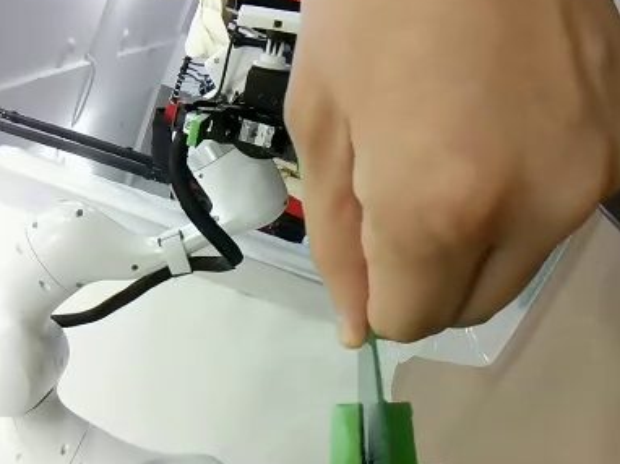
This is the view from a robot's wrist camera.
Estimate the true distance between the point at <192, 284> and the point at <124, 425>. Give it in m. It's about 0.63m.
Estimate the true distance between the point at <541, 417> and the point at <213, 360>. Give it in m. It's about 1.53m.
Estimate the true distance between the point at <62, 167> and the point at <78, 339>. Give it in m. It's about 0.66m.
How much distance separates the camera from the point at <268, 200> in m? It's about 0.70m away.
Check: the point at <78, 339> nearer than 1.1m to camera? No
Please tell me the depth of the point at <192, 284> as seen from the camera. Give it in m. Roughly 1.77m from the viewpoint.
